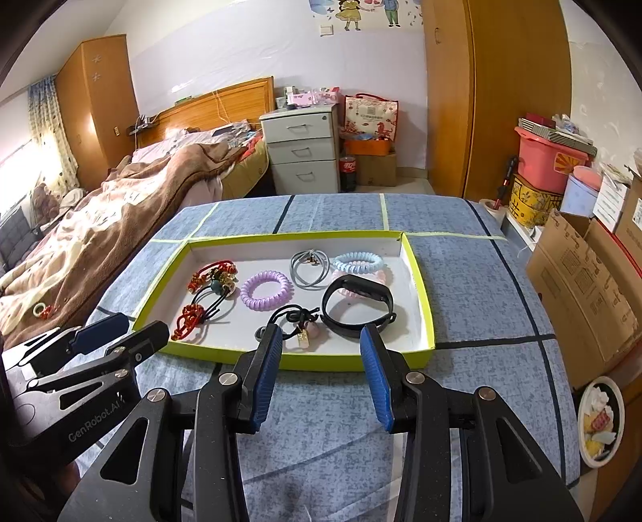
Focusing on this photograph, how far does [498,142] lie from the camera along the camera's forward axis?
2.312 feet

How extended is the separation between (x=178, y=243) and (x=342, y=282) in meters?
0.293

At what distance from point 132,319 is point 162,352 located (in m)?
0.085

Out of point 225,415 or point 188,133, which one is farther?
point 188,133

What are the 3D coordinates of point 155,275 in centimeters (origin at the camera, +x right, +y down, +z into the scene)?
(-23.9, 0.8, 30.3)

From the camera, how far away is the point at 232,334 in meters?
0.221

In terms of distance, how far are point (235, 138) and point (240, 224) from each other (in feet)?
4.159

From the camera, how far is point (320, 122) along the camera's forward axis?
3.686 feet

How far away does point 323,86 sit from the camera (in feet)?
4.412

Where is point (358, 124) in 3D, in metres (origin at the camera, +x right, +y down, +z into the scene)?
(0.248, -0.923, 1.361)

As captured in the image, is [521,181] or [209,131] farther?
[209,131]

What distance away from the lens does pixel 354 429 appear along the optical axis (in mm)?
150

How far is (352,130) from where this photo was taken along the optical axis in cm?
139.8

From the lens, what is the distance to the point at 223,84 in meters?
1.389

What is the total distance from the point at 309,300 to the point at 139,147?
8.226 ft

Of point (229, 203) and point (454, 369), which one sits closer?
point (454, 369)

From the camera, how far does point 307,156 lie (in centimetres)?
128.2

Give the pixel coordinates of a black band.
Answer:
(357, 308)
